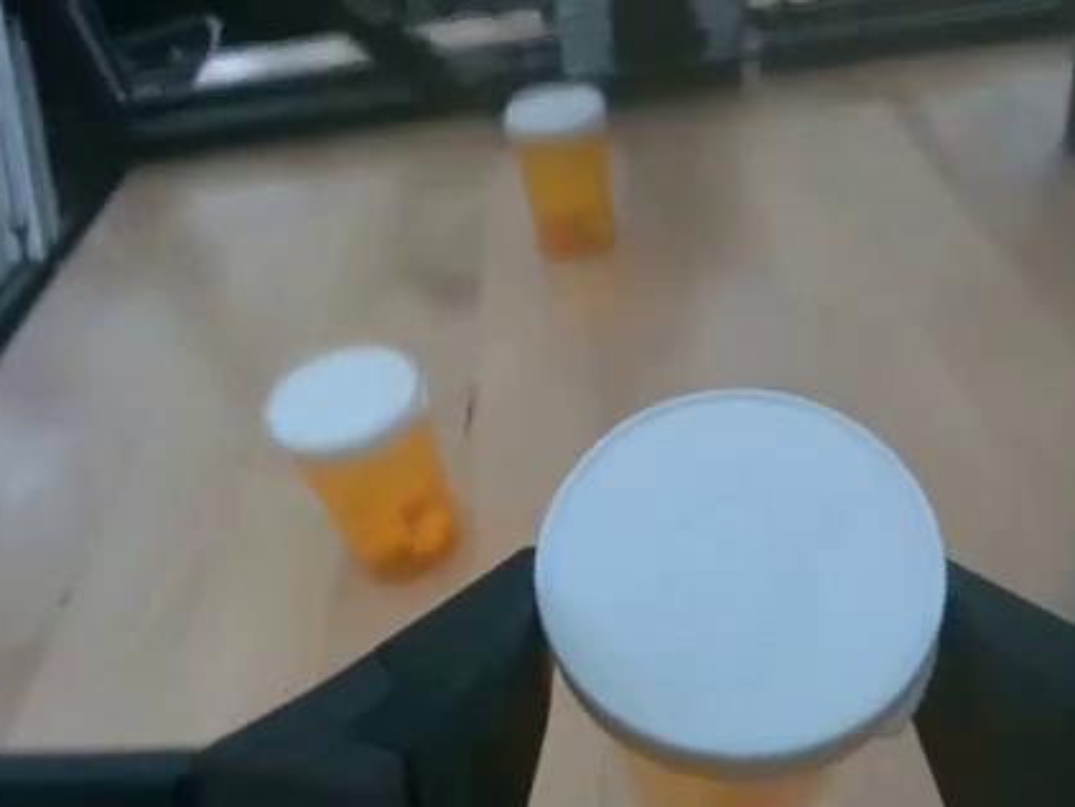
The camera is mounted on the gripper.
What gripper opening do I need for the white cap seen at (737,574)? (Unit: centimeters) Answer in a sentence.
It's about 4.6 centimeters across.
